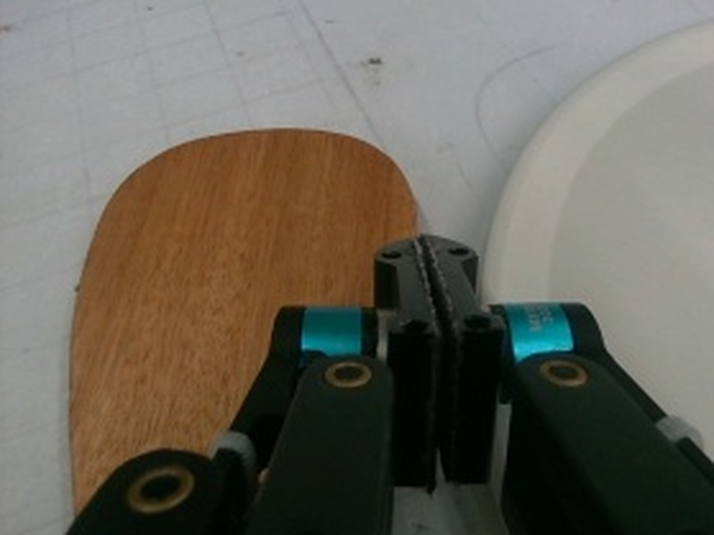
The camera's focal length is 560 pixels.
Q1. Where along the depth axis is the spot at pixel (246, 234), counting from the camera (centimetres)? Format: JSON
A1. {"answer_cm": 12.7}

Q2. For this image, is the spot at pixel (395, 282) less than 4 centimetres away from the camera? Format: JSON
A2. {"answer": false}

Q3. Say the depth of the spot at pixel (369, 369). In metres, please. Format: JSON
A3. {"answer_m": 0.065}

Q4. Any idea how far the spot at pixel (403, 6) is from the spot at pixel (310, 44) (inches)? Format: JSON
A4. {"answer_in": 1.4}

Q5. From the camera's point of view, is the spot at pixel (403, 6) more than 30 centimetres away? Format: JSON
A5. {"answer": false}

